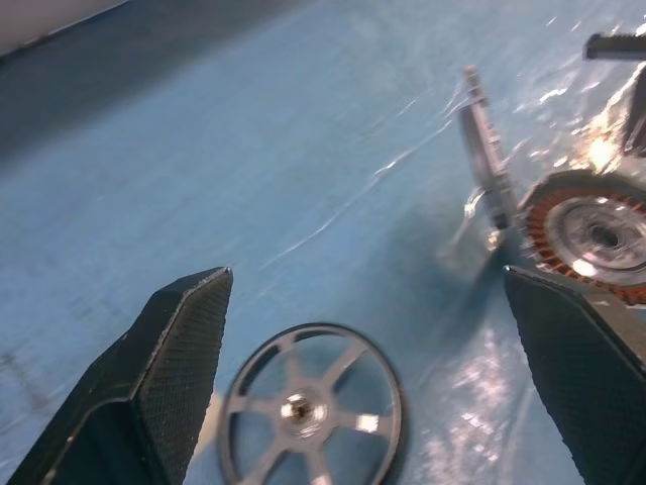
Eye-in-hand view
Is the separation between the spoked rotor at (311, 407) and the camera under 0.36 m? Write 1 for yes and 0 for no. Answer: 1
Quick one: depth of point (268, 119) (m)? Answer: 0.335 m
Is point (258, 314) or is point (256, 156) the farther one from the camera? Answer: point (256, 156)
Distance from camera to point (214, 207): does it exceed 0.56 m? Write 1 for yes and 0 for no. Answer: 0
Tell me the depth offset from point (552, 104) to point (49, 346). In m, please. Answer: -0.106 m
